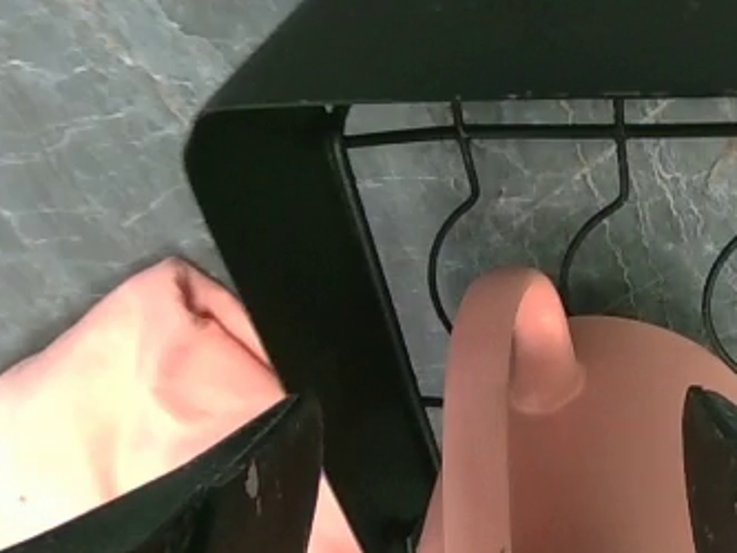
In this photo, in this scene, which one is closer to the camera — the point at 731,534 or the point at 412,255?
the point at 731,534

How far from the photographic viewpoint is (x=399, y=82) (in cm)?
13.8

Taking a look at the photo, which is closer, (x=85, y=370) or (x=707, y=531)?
(x=707, y=531)

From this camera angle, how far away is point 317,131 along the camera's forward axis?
0.654ft

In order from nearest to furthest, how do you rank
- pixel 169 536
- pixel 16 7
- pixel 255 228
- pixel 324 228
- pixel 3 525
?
pixel 169 536 < pixel 255 228 < pixel 324 228 < pixel 16 7 < pixel 3 525

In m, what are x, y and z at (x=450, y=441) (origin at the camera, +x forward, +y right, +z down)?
(0.164, 0.016, 0.031)

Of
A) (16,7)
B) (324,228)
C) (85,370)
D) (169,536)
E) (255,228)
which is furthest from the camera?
(85,370)

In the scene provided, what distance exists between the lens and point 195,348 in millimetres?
292

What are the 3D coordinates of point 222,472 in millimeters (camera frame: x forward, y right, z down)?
(106, -17, 23)

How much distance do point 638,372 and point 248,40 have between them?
0.126m

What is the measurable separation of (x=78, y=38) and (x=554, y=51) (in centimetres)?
15.3

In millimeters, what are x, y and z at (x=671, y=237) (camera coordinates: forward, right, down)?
(219, 79, -10)

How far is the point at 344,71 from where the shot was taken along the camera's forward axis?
0.479ft

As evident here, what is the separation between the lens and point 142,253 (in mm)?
293

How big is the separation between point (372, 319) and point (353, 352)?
0.044 feet

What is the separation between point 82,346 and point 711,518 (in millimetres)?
239

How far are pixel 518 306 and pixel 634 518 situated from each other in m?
0.051

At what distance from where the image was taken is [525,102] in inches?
7.82

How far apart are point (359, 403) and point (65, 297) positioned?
144 millimetres

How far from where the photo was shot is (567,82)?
4.92 inches

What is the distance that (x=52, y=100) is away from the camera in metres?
0.262

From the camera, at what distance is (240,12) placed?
0.220 metres

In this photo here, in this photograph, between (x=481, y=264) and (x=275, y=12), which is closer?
(x=275, y=12)
